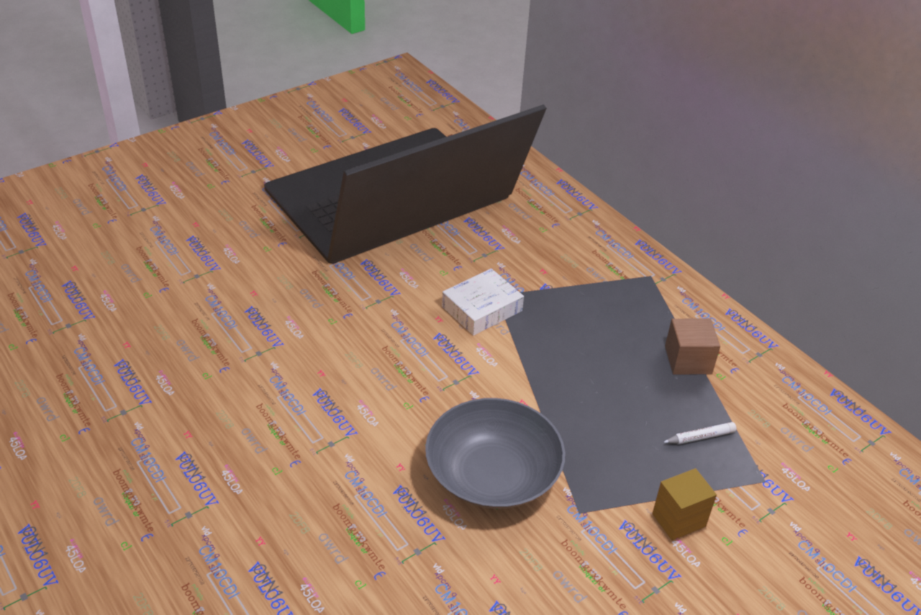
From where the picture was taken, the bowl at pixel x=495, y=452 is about 1.25 metres away.
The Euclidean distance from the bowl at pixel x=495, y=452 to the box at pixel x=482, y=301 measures 0.25 metres.
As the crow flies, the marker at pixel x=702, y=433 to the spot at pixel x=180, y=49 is 2.41 metres.
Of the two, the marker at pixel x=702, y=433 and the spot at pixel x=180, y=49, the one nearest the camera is the marker at pixel x=702, y=433.
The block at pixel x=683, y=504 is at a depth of 1.14 metres.
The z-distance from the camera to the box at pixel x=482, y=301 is 1.41 metres.
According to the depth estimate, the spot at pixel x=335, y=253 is 1.48 metres from the camera.
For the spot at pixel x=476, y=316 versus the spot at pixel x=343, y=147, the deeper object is the spot at pixel x=343, y=147.
